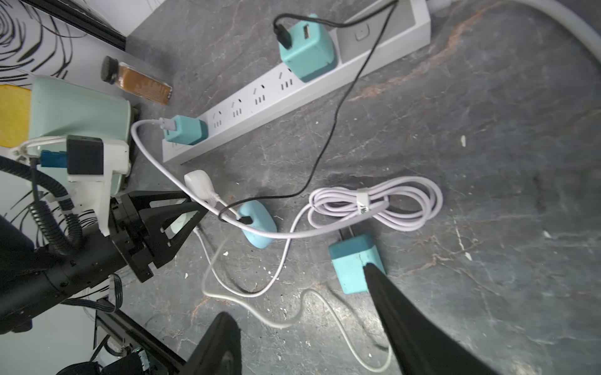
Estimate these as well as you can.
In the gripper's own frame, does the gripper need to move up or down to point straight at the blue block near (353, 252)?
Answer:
down
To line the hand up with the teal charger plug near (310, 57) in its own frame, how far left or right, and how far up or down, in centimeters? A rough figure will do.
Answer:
right: 1, up: 10
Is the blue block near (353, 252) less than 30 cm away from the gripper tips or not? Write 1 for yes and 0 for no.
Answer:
1
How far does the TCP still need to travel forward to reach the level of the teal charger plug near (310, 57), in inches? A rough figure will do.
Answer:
7
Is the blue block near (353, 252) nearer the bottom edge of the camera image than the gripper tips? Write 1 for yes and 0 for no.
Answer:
0
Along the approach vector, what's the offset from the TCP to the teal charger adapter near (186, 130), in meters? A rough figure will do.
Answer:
0.26
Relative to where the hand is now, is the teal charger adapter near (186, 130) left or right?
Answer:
left
